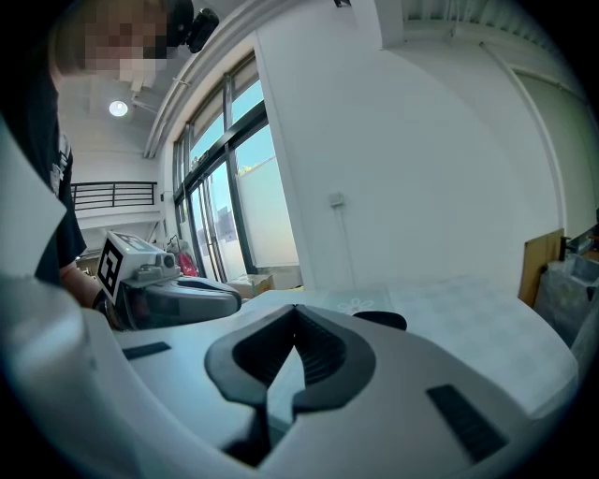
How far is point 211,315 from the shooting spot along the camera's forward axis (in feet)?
0.408

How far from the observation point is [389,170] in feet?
2.322

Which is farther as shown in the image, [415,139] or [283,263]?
[283,263]

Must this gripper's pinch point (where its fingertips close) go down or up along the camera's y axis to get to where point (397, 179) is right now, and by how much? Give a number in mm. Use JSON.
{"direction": "up", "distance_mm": 392}

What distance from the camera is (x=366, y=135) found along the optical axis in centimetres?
73.1

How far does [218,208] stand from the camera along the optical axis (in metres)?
1.968

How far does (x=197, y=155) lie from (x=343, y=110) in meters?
2.906

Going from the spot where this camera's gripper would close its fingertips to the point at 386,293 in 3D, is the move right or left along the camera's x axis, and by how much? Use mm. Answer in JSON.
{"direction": "right", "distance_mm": 374}

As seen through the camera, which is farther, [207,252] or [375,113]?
[207,252]

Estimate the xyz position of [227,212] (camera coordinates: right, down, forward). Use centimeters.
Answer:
(-100.2, -34.3, 185.8)

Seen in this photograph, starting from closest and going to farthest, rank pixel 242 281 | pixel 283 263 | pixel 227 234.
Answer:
pixel 242 281
pixel 283 263
pixel 227 234

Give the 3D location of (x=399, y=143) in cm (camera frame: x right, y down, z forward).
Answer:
(59.9, -56.1, 65.0)

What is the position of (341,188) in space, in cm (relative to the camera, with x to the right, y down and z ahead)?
(26.9, -31.1, 85.8)

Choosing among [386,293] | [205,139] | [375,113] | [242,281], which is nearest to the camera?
[386,293]

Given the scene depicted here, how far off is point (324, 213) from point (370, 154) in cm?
47.8

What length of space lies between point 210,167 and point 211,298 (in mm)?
2576

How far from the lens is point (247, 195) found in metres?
1.660

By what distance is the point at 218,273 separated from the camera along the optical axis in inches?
82.95

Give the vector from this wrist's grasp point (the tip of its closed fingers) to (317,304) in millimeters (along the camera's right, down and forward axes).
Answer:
(89, 244, 479)

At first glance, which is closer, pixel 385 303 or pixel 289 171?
pixel 385 303

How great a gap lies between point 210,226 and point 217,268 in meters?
0.697

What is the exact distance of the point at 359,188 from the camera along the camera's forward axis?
0.806 m

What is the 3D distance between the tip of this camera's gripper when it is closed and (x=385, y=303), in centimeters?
52.1

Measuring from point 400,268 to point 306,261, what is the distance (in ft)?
2.042

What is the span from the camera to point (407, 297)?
0.436m

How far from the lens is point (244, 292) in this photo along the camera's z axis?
1.194m

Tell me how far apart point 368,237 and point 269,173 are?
122.2 centimetres
